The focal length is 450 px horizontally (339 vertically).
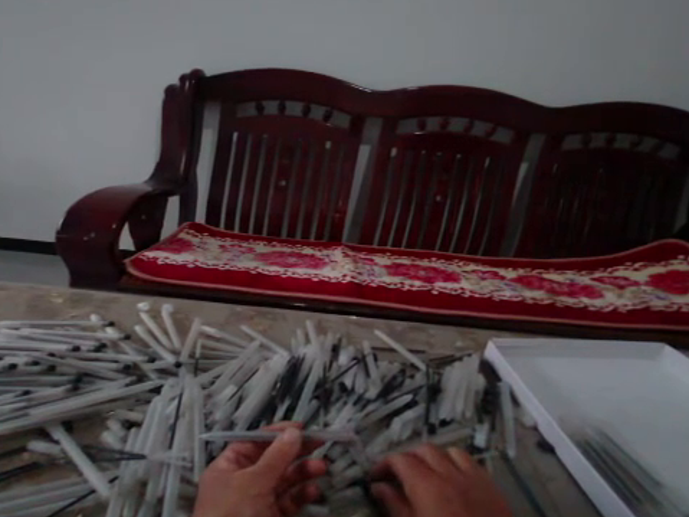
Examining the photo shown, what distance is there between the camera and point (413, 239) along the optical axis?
4.946 ft

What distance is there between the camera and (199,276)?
3.256 feet

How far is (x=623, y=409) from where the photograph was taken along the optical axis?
0.552 meters

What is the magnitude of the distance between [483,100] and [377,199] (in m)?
0.488

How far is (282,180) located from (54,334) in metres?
0.998

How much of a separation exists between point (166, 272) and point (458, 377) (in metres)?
0.701

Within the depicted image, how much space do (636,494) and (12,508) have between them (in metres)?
0.524

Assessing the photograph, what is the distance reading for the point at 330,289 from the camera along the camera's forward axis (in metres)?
1.010

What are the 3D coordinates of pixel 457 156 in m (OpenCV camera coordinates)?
(0.345, -0.423, 1.436)

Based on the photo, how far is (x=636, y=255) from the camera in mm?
1513

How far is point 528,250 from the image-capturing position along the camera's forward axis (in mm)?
1535

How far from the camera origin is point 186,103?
1236 millimetres

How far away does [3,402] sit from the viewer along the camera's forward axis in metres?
0.403

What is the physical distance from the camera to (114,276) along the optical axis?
3.114 ft

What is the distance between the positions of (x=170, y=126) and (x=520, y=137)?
105.7 cm

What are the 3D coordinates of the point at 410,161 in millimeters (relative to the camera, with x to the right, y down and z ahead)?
(199, -400, 1417)

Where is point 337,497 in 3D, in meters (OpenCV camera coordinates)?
(-0.007, 0.261, 0.381)

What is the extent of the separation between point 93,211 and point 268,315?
0.556m
